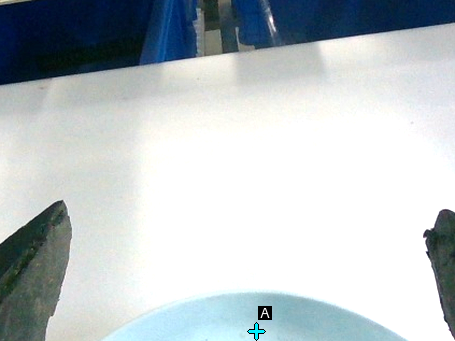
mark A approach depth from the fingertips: 25 millimetres.
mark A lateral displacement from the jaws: Right 9 millimetres.
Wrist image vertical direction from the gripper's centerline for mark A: Down.
